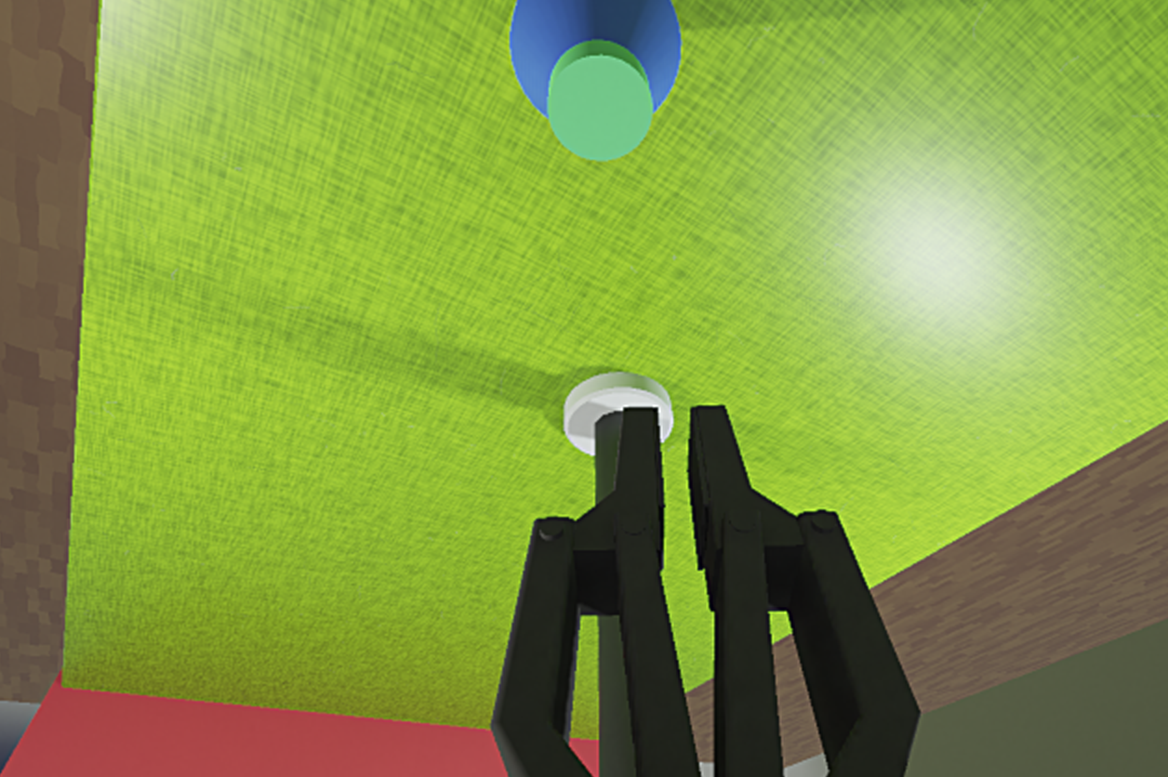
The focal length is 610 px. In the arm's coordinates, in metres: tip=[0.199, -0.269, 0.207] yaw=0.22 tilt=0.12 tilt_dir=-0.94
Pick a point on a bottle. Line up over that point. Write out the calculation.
Bottle: pixel (594, 13)
Where the gripper would land: (621, 74)
Gap right in the picture ≈ -0.014 m
Gap up in the picture ≈ 0.066 m
Picture right, in the arm's axes = (cos(yaw), sin(yaw)) = (cos(0.22), sin(0.22)) = (0.976, 0.218)
Picture up, in the arm's axes = (-sin(yaw), cos(yaw)) = (-0.218, 0.976)
Move = gap right × picture right + gap up × picture up = -0.014 × (0.976, 0.218) + 0.066 × (-0.218, 0.976) = (-0.028, 0.061) m
Goal = tip + move = (0.199, -0.269) + (-0.028, 0.061) = (0.171, -0.208) m
Distance to move = √((-0.028)² + 0.061²) = 0.067 m
Lined up before the move (within 0.02 m)? 0.067 ≥ 0.02, so no
